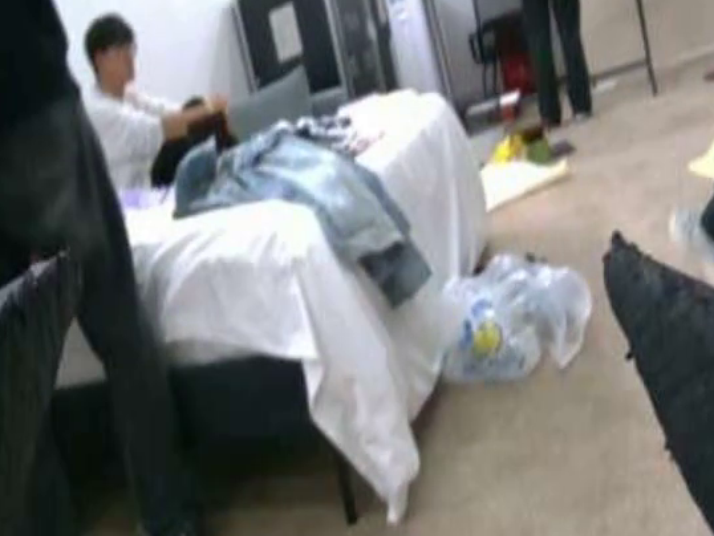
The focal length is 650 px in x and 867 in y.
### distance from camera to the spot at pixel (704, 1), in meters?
4.734

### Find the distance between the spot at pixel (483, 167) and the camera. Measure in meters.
3.794

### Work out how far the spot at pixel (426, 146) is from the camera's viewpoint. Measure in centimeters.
225.3

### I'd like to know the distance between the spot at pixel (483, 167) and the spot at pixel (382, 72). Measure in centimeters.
176.5

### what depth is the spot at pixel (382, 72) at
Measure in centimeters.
530.0

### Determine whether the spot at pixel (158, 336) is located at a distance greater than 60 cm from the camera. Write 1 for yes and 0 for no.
1

